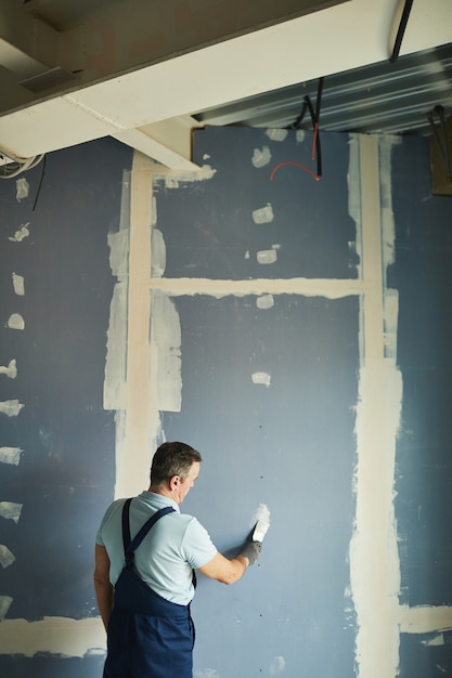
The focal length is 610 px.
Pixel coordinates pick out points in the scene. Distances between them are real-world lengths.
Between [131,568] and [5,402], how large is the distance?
1131 mm

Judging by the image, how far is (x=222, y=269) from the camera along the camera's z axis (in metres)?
2.89

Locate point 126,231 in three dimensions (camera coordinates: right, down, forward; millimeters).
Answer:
(-474, -512, 2910)

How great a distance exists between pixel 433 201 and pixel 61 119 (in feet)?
5.88

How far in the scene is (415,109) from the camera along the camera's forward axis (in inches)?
111

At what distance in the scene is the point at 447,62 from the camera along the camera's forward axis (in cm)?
244

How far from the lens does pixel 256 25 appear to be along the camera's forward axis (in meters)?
1.60

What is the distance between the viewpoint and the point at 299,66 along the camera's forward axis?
68.1 inches

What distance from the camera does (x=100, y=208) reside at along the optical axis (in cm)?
293

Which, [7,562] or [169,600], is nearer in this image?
[169,600]

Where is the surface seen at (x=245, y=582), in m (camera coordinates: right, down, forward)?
(0.09, 1.09, 2.74)

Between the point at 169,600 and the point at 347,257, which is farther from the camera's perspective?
the point at 347,257

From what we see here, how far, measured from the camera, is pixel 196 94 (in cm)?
189

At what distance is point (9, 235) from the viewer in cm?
293

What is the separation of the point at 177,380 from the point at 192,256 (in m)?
0.59

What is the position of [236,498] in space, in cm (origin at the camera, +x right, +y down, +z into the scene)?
(5, 73, 279)

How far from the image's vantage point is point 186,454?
2.24 m

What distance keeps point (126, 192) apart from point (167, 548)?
66.3 inches

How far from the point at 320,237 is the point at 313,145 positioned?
0.46 meters

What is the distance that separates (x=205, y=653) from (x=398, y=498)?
110 centimetres
